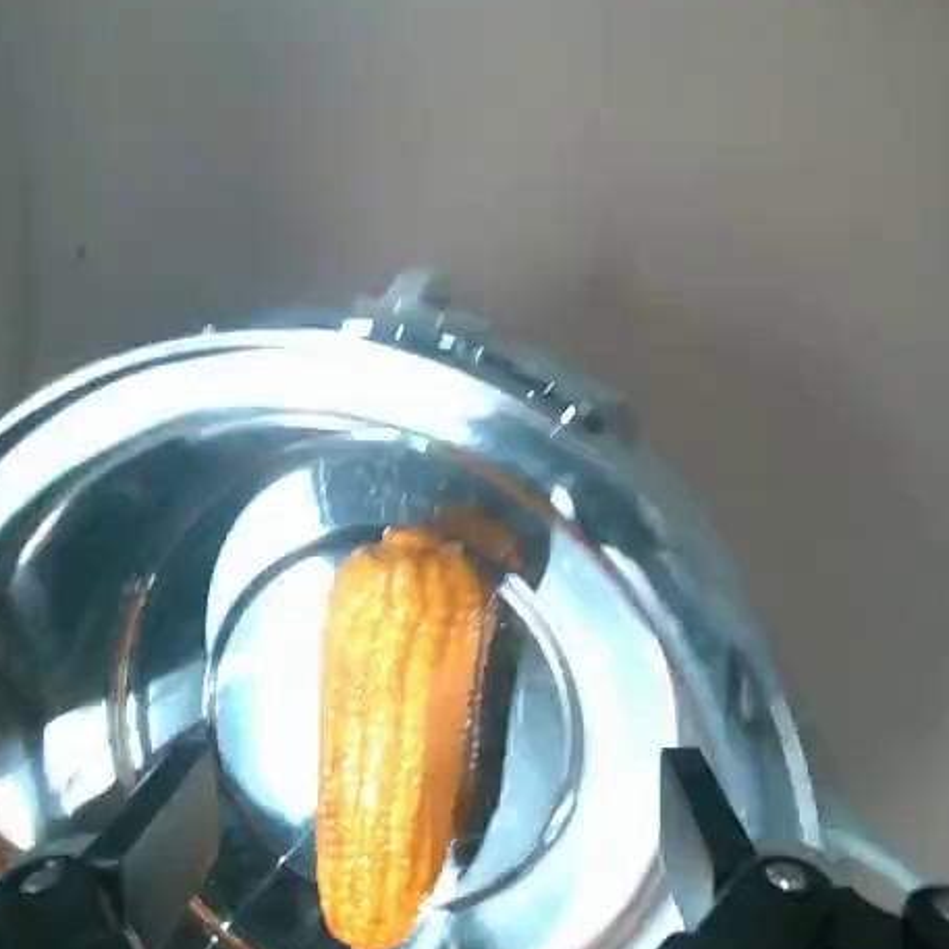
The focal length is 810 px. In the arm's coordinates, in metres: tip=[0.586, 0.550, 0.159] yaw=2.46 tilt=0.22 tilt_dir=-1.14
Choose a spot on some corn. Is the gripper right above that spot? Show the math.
Corn: pixel (412, 607)
Going straight down, the gripper lands at: (521, 645)
Gap right in the picture ≈ -0.025 m
Gap up in the picture ≈ 0.017 m
Picture right, in the arm's axes = (cos(yaw), sin(yaw)) = (cos(2.46), sin(2.46)) = (-0.777, 0.630)
Picture up, in the arm's axes = (-sin(yaw), cos(yaw)) = (-0.630, -0.777)
Move = gap right * picture right + gap up * picture up = -0.025 * (-0.777, 0.630) + 0.017 * (-0.630, -0.777) = (0.009, -0.029) m
Target = tip + move = (0.586, 0.550) + (0.009, -0.029) = (0.595, 0.521) m
Length of the move = sqrt(0.009^2 + (-0.029)^2) = 0.030 m
Lined up (within 0.02 m)? 0.030 >= 0.02, so no
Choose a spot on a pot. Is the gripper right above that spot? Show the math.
Pot: pixel (106, 582)
Going straight down, the gripper lands at: (521, 645)
Gap right in the picture ≈ -0.134 m
Gap up in the picture ≈ 0.019 m
Picture right, in the arm's axes = (cos(yaw), sin(yaw)) = (cos(2.46), sin(2.46)) = (-0.777, 0.630)
Picture up, in the arm's axes = (-sin(yaw), cos(yaw)) = (-0.630, -0.777)
Move = gap right * picture right + gap up * picture up = -0.134 * (-0.777, 0.630) + 0.019 * (-0.630, -0.777) = (0.092, -0.099) m
Target = tip + move = (0.586, 0.550) + (0.092, -0.099) = (0.678, 0.451) m
Length of the move = sqrt(0.092^2 + (-0.099)^2) = 0.135 m
Lined up (within 0.02 m)? 0.135 >= 0.02, so no
